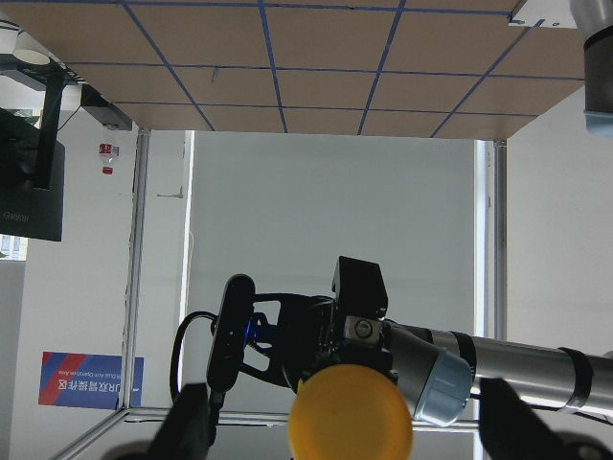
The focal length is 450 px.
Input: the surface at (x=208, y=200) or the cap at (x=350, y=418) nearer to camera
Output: The closer one is the cap at (x=350, y=418).
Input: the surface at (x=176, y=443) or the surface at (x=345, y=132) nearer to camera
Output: The closer one is the surface at (x=176, y=443).
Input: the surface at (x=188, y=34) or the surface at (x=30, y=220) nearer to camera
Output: The closer one is the surface at (x=188, y=34).
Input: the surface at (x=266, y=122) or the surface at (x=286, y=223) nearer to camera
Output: The closer one is the surface at (x=266, y=122).
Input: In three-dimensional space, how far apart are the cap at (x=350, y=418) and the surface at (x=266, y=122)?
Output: approx 1.24 metres
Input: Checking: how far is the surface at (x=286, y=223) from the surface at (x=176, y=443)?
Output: Roughly 2.45 metres.
